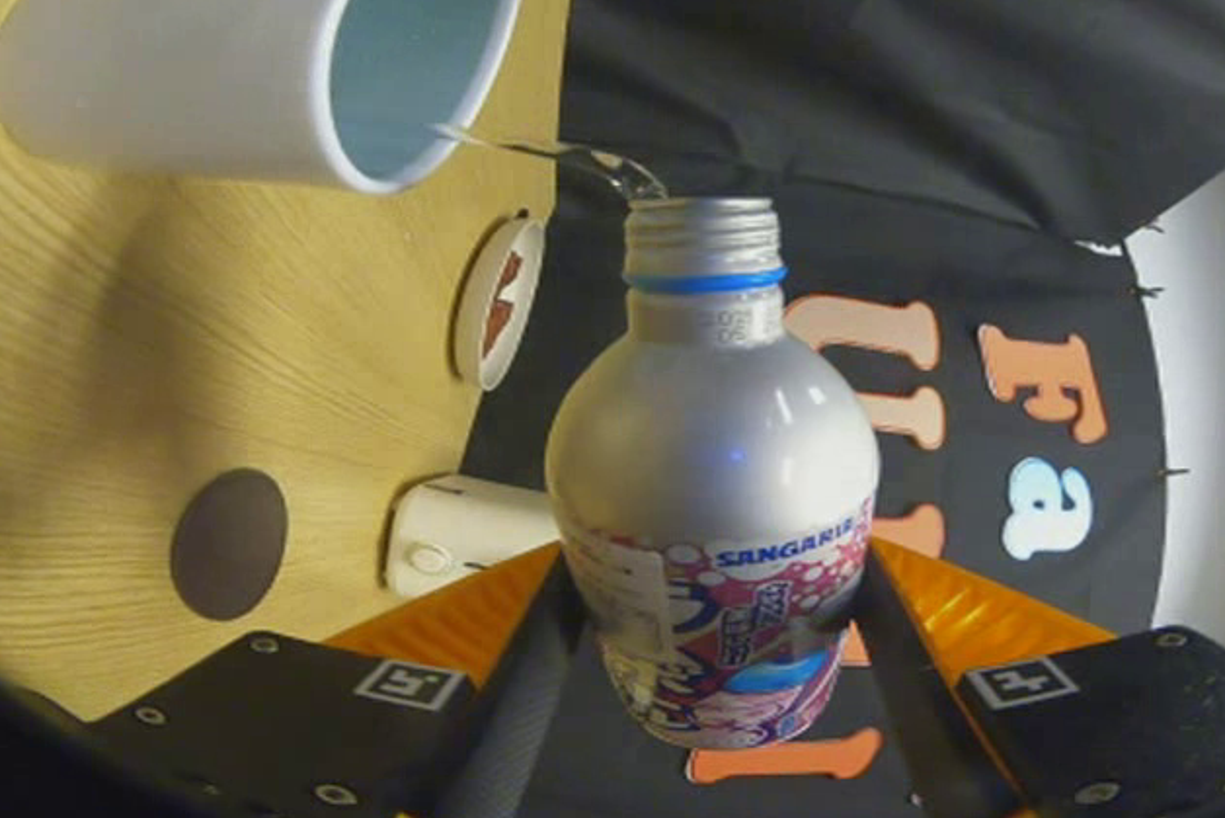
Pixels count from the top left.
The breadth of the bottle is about 5.9 centimetres.
